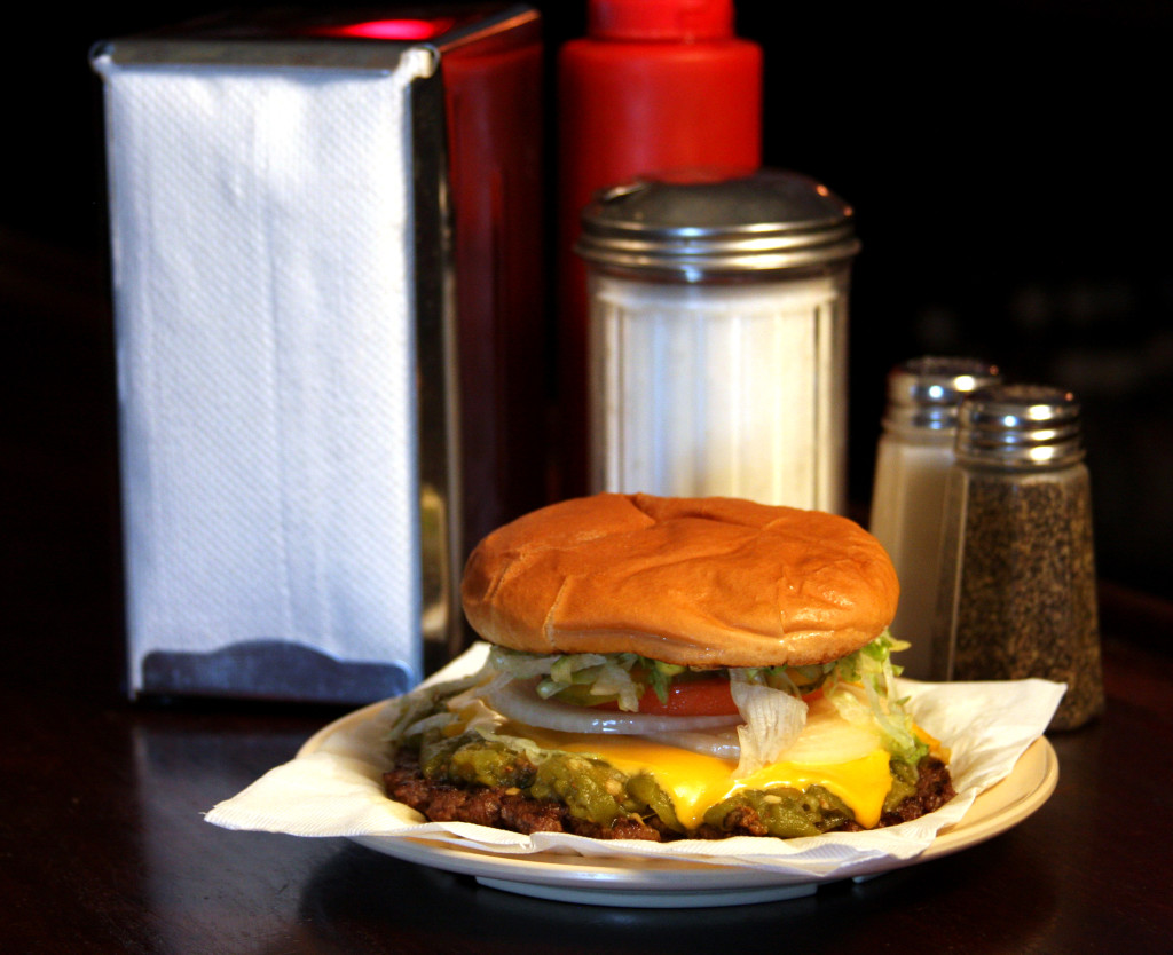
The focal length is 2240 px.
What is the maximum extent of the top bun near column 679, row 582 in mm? 112
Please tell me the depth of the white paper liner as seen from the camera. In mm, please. 564
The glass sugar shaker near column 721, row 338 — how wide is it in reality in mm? 83
